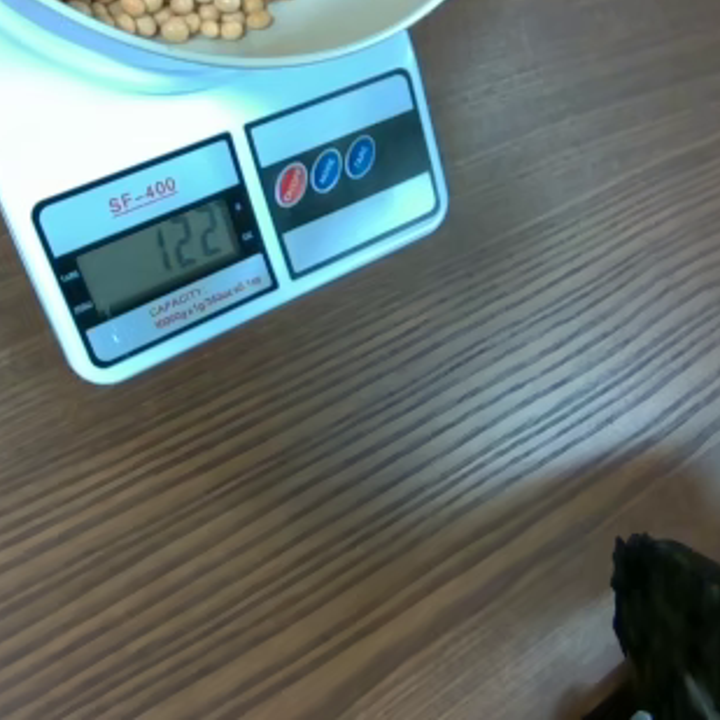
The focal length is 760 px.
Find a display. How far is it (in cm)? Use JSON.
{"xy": [166, 255], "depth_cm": 24.3}
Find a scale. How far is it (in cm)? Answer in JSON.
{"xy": [206, 187], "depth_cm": 24.4}
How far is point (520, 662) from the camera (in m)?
0.339
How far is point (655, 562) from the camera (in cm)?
9.2
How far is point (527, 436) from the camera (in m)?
0.332
